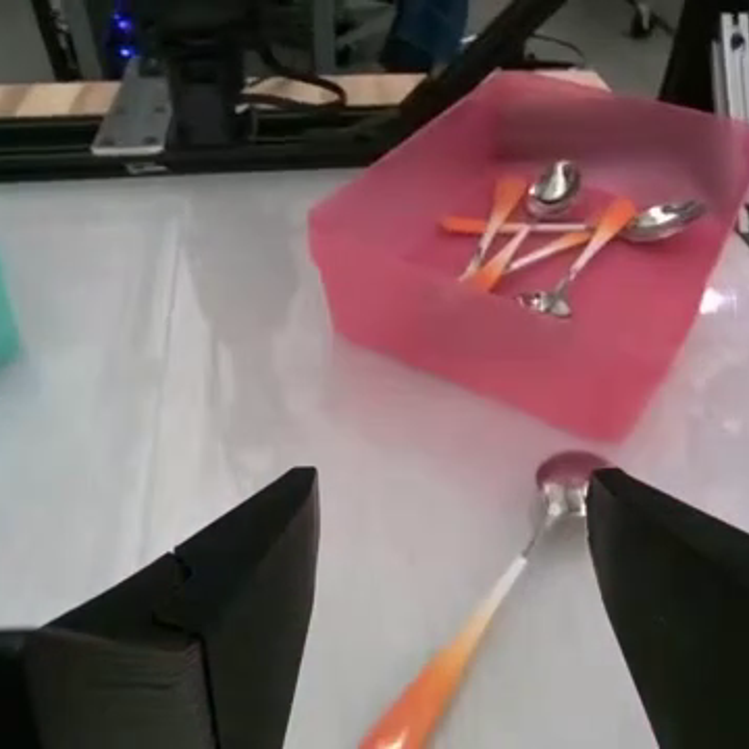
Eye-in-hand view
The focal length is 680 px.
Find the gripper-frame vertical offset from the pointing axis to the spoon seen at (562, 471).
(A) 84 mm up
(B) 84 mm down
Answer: B
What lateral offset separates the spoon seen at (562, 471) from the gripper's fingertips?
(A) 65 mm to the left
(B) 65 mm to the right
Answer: B
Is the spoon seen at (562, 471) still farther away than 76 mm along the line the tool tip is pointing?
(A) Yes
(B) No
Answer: A
